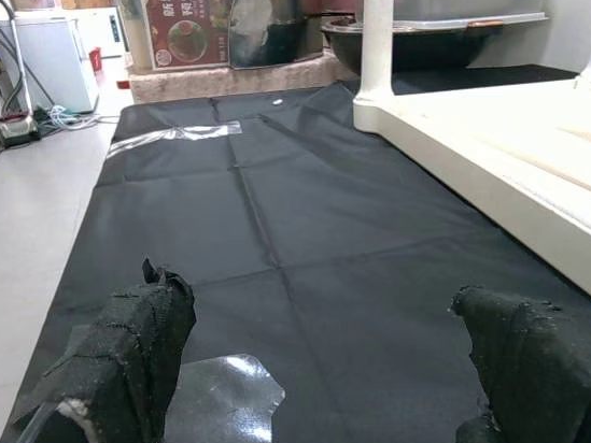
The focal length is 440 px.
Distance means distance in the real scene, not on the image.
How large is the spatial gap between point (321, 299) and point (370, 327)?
0.037m

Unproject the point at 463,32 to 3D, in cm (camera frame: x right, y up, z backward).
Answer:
(30.0, 33.7, -78.4)

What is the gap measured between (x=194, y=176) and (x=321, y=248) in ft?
0.630

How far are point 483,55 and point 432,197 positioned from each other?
2.247ft

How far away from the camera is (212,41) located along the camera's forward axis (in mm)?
1037

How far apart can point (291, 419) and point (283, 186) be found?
0.257 m

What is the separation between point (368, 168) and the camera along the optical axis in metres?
0.452

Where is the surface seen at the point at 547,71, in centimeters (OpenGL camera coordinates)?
(47.2, 28.1, -81.9)

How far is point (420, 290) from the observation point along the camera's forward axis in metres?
0.270

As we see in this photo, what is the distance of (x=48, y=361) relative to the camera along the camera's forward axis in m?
0.232

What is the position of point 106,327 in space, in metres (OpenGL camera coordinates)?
(-0.033, -0.019, -0.076)

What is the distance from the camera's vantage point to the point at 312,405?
0.654ft

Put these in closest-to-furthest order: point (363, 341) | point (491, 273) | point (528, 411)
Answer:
point (528, 411), point (363, 341), point (491, 273)

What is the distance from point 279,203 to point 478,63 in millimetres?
735

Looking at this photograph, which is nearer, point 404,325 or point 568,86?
point 404,325

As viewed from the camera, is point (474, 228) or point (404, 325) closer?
point (404, 325)

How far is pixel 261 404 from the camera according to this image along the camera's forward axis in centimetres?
20.2

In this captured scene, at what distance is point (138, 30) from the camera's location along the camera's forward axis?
1.013 meters

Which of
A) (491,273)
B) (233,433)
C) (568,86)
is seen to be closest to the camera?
(233,433)

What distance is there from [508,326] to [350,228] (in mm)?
261

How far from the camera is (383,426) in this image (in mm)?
188

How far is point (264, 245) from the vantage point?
32.6 cm

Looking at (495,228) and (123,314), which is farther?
(495,228)
